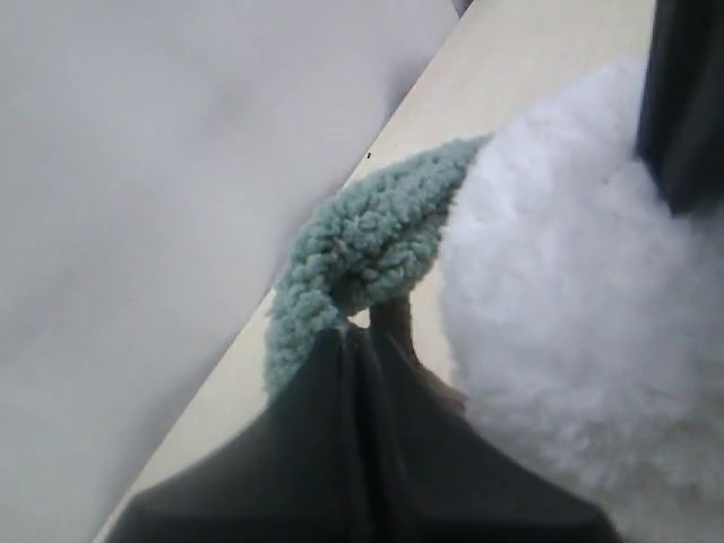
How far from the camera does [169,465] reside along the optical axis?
33.4cm

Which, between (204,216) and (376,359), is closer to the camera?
(376,359)

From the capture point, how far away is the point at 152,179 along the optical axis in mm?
353

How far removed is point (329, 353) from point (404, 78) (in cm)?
47.3

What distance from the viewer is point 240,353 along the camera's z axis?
377 mm

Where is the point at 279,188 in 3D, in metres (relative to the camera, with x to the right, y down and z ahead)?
(-0.062, -0.045, 0.429)

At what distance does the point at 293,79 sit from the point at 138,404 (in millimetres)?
257

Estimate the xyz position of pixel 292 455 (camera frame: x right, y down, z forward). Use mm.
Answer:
(-8, 25, 68)

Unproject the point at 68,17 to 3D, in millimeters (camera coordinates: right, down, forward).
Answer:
(-164, -129, 317)

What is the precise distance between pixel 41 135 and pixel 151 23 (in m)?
0.10

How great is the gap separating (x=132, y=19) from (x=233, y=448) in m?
0.34

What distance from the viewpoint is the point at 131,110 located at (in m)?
0.34

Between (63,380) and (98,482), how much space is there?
70mm

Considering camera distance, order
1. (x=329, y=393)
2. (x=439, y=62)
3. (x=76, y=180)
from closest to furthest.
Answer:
(x=329, y=393), (x=76, y=180), (x=439, y=62)

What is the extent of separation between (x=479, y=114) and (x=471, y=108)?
0.02 m

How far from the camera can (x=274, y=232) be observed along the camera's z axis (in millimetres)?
428

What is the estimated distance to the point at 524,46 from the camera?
492 mm

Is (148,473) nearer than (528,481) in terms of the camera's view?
No

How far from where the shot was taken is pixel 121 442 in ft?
1.15

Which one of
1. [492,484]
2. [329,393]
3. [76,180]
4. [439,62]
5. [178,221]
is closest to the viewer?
[492,484]

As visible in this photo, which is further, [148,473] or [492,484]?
[148,473]

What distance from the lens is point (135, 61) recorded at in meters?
0.34

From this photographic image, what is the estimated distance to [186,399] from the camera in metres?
0.38
